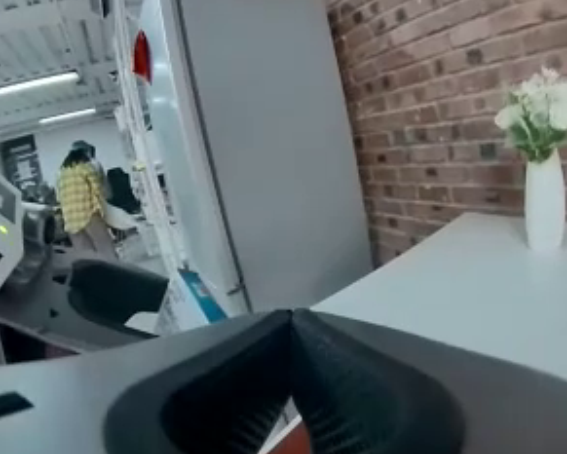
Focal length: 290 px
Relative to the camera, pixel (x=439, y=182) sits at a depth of 0.800 meters.
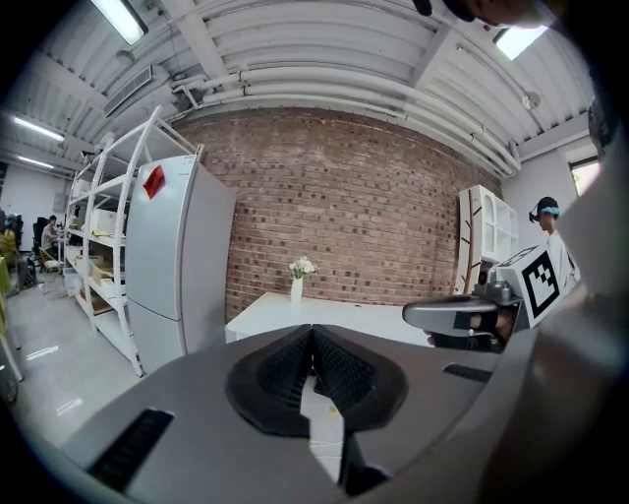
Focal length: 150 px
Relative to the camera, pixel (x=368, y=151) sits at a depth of 1.175 meters.
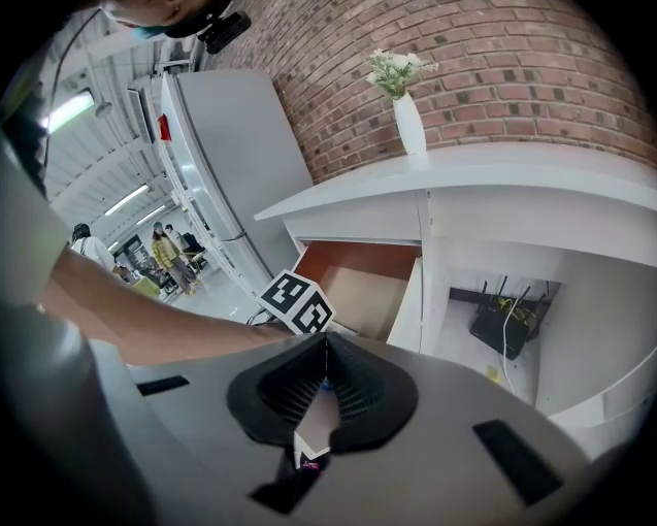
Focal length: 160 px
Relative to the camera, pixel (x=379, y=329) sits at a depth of 0.285 meters.
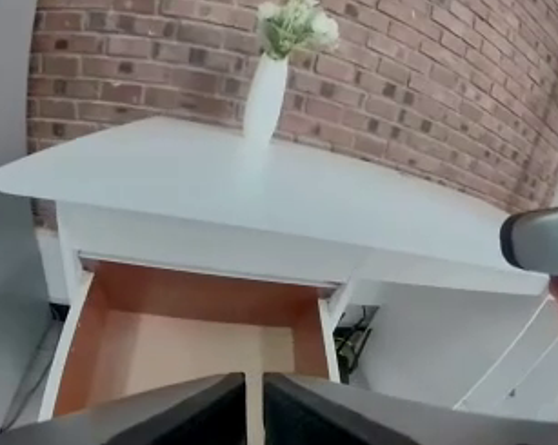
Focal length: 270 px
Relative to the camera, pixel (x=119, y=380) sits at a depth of 0.283 meters.
